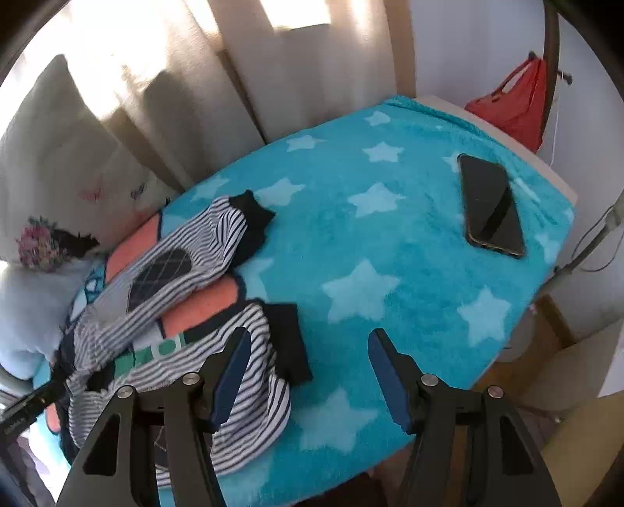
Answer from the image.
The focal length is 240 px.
Figure out whether the surface at [231, 212] or the surface at [306, 85] is nearer the camera. -> surface at [231, 212]
What depth would a depth sensor at the camera report for the surface at [369, 259] (centimetres)? A rough figure will do. -> 20
Give me the range from the camera to the surface at [267, 192]. Report lengths in centimetres. A rough figure will do. -> 27
From the camera's point of view, is the surface at [244, 330] or the surface at [285, 235] farther away? -> surface at [285, 235]
What is the distance between the camera and the surface at [444, 372] (centimetres)? A rough figure will do. -> 14
